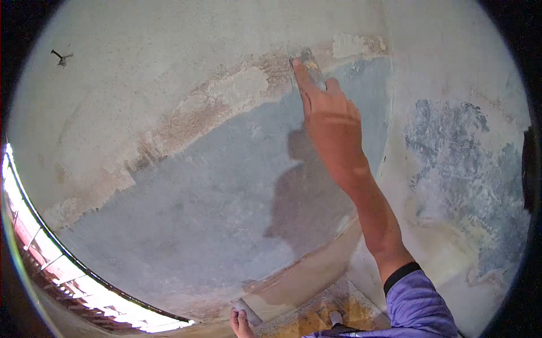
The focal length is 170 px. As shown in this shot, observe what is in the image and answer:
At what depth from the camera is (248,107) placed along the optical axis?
24.2cm

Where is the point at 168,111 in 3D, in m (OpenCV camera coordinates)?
(-0.133, -0.077, 0.187)

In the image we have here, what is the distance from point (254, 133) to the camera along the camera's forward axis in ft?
0.879

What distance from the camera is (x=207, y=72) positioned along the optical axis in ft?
0.622

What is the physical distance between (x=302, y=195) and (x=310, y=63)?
28.1 centimetres

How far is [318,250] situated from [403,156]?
492 mm

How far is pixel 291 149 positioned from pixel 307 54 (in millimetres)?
172

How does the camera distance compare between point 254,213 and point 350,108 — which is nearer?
point 350,108

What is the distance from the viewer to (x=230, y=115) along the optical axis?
234mm

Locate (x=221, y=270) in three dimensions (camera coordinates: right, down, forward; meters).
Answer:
(-0.132, 0.267, 0.391)

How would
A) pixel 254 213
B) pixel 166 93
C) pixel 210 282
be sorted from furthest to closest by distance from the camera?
pixel 210 282 → pixel 254 213 → pixel 166 93

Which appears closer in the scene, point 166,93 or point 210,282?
point 166,93

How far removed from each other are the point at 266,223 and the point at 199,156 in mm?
224

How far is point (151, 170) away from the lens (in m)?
0.209

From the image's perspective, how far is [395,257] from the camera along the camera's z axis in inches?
9.06

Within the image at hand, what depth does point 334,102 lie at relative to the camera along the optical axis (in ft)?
0.622

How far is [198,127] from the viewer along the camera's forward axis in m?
0.220

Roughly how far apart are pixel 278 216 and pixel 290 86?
0.277 m

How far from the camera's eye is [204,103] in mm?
208

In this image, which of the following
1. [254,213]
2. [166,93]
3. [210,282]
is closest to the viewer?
[166,93]

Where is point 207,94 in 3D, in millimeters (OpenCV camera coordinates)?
(-86, -101, 205)

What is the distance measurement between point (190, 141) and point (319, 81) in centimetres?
20.7

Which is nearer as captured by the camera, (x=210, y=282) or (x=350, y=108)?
(x=350, y=108)
